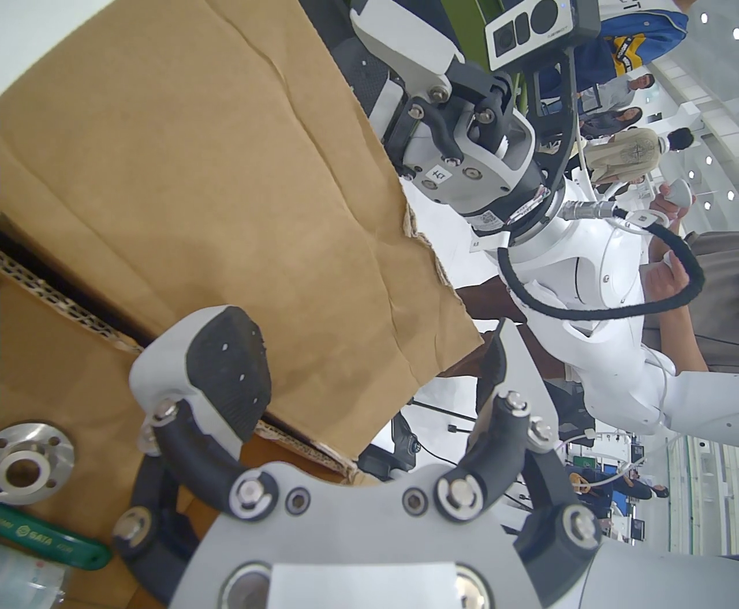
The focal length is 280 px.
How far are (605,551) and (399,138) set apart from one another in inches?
21.11

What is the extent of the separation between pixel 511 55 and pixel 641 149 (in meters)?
3.617

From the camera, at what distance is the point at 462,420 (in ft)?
6.062

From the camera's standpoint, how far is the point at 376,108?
145 millimetres

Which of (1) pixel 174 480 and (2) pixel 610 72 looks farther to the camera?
(2) pixel 610 72

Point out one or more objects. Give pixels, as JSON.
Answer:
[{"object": "metal flange", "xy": [29, 462]}]

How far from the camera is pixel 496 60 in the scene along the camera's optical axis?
7.12 inches

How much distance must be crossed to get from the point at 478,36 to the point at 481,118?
22.97 inches

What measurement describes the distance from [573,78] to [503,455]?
0.235 m

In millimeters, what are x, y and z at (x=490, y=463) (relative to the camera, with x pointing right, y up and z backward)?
(33, -38, -66)

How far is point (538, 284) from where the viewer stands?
23.8 cm

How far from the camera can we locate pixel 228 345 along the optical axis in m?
0.096

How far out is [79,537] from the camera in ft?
0.587

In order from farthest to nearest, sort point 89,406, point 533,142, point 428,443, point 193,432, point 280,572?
point 428,443
point 89,406
point 533,142
point 193,432
point 280,572

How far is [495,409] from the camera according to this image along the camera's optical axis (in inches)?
3.14

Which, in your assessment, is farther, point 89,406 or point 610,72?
point 610,72

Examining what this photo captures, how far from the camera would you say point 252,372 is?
10.4 cm

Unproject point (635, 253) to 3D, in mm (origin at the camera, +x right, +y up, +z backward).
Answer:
(222, 44, -206)
